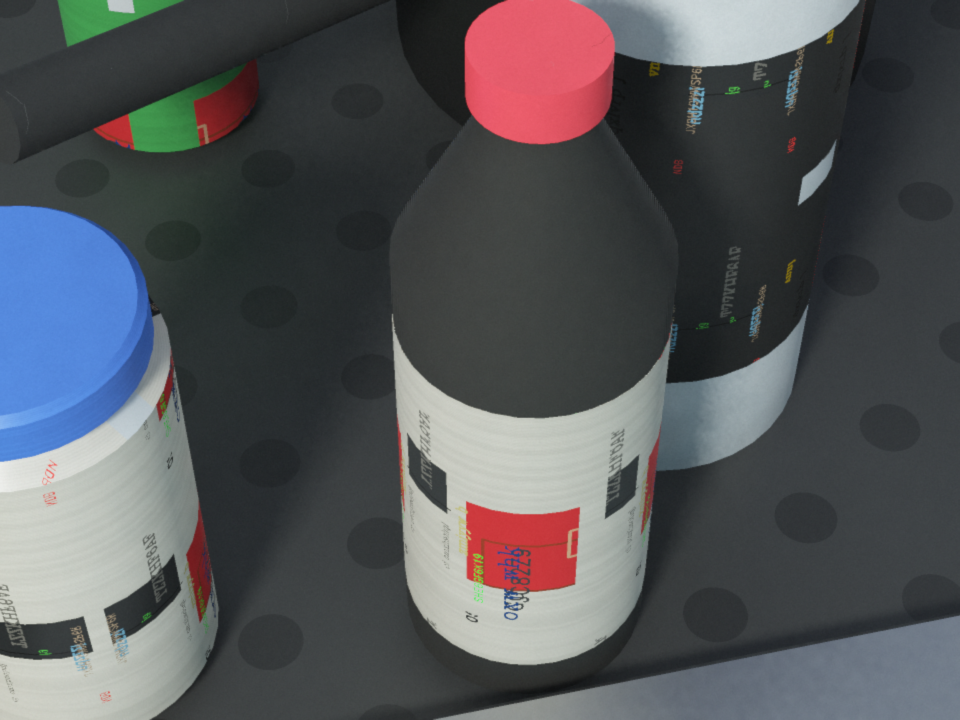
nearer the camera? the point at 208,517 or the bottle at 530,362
The bottle at 530,362 is closer.
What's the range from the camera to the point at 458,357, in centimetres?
Roughly 43 cm.
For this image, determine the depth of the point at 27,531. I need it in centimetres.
The camera is 45 cm from the point at 27,531.
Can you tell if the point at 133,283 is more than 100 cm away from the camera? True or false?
false
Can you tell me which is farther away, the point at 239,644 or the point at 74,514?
The point at 239,644 is the more distant one.
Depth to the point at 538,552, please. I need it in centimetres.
Estimated at 48 cm.
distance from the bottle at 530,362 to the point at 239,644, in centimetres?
Estimated: 16 cm.
